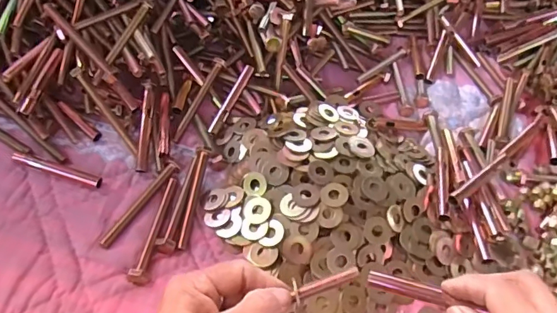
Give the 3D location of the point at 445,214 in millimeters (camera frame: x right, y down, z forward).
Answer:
(150, 52, 420)

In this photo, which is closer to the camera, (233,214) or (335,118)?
(233,214)

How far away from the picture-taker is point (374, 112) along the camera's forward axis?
0.539 metres

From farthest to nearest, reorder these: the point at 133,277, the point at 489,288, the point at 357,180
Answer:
the point at 357,180 > the point at 133,277 > the point at 489,288

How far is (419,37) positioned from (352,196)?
316 millimetres

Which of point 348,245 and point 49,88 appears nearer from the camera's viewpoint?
point 348,245

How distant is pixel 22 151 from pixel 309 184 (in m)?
0.276

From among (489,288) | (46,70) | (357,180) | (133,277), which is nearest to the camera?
(489,288)

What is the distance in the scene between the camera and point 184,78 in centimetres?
52.1

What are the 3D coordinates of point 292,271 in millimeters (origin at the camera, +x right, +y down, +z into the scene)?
(12, 98, 399)

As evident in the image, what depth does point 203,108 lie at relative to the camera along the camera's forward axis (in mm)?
502

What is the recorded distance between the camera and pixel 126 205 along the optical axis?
0.426 m

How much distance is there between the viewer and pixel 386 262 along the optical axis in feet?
1.363

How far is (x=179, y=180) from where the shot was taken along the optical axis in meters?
0.447

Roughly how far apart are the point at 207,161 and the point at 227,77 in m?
0.115

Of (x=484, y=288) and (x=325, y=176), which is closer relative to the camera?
(x=484, y=288)

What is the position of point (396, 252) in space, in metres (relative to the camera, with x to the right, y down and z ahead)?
(0.105, 0.086, 0.419)

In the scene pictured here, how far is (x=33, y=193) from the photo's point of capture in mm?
424

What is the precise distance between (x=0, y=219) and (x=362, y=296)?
1.041 ft

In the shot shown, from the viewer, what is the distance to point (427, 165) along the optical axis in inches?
18.81

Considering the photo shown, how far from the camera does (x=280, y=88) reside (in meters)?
0.531

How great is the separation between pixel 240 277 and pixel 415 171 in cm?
22.5

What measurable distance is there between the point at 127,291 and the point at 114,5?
31.4 cm
